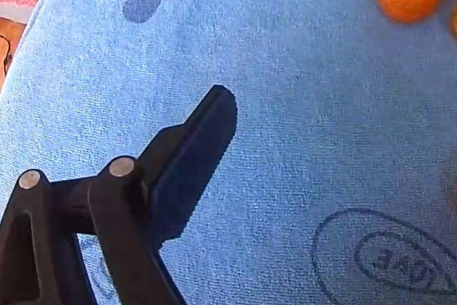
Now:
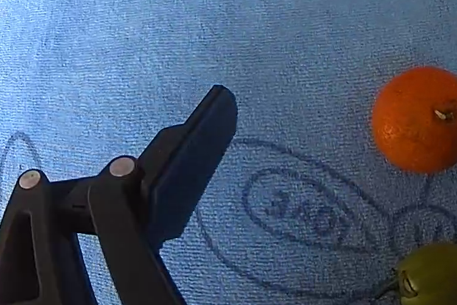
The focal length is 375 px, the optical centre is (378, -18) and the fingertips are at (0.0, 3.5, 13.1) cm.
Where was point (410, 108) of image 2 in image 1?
out of view
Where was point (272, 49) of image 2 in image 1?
[381, 136]
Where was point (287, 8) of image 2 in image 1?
[393, 103]
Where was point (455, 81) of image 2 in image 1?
out of view
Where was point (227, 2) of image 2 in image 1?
[340, 92]
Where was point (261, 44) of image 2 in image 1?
[372, 131]
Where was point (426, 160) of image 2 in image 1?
out of view
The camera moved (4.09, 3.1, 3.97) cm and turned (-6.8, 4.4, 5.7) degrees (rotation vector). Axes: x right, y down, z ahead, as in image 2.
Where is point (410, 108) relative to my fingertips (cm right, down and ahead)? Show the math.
Same point in image 1: out of view, so can't triangulate
Estimated depth ≈ 11.9 cm
Right of the camera ≈ 1.1 cm
Down from the camera ≈ 4.2 cm
Offset = (right, down, depth) − fingertips = (1.1, 4.2, 11.9) − (0.0, 3.5, 13.1) = (1.1, 0.7, -1.2) cm
Between the fingers? yes
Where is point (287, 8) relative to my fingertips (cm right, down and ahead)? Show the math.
Same point in image 1: (393, 103)
Lens distortion: small
Without the rotation = (393, 103) rotated by (6.8, -4.4, -5.7) degrees = (374, 55)
Disparity in x = 374 − 287 = 87 px
Pixels from centre = 374 − 378 = -4 px
Depth = (focal length × move right − pixels from centre × move ahead) / disparity = (375 × 4.09 − (-4) × 3.97) / 87 = (1533.75 − (-15.88)) / 87 = 1549.63 / 87 = 17.8 cm
Right of the camera = (x − centre x) × depth / focal length = (287 − 378) × 17.8 / 375 = -4.3 cm
Down from the camera = (y − centre y) × depth / focal length = (8 − (-18)) × 17.8 / 375 = 1.2 cm
Offset = (right, down, depth) − fingertips = (-4.3, 1.2, 17.8) − (0.0, 3.5, 13.1) = (-4.3, -2.3, 4.7) cm
Between the fingers? no
